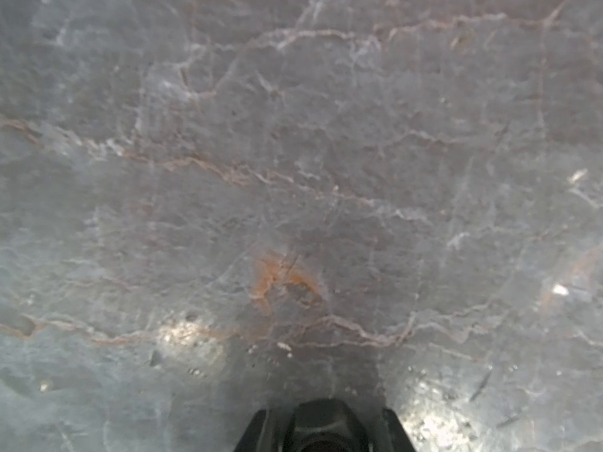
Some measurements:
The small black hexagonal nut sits 4 mm from the gripper's fingertips.
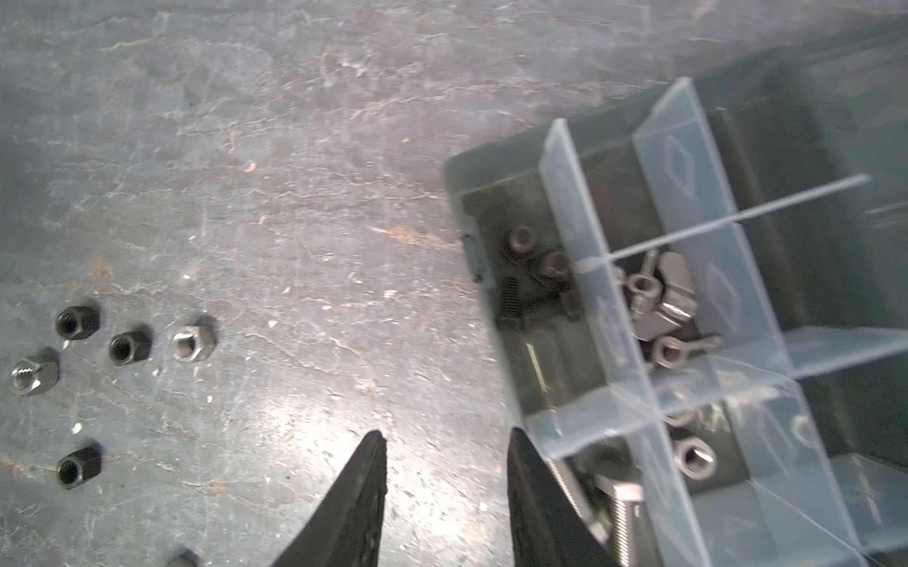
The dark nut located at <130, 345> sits 273 mm from the gripper's fingertips.
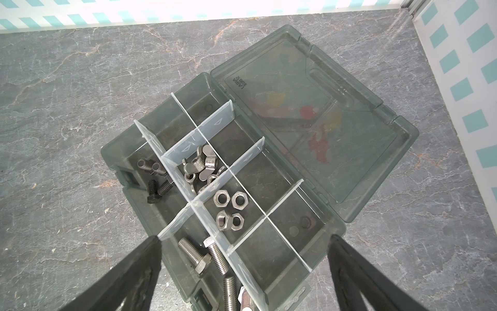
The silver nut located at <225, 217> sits 157 mm from the gripper's fingertips.
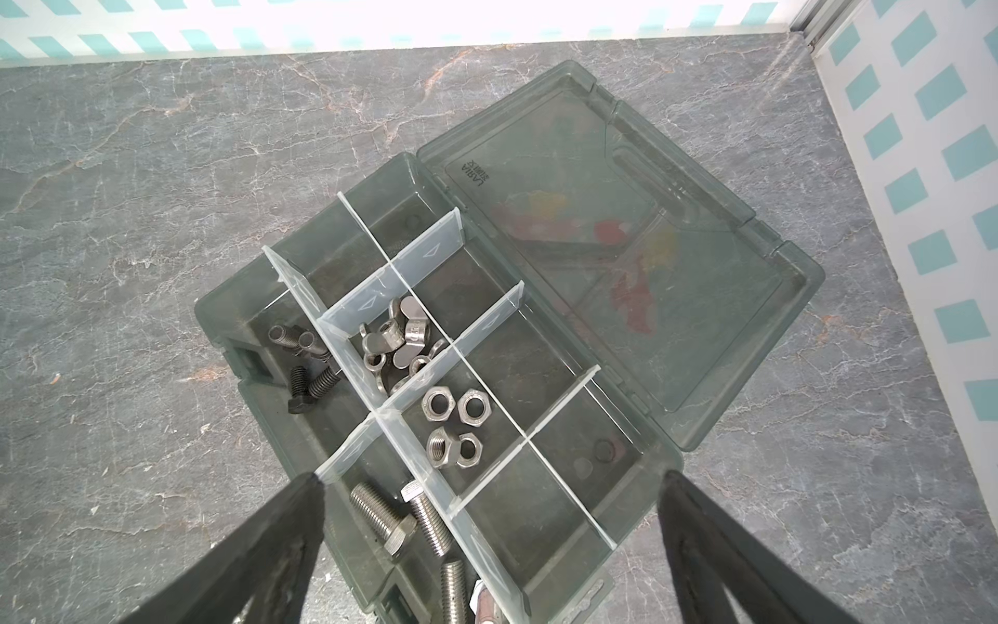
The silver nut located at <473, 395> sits 170 mm from the gripper's fingertips.
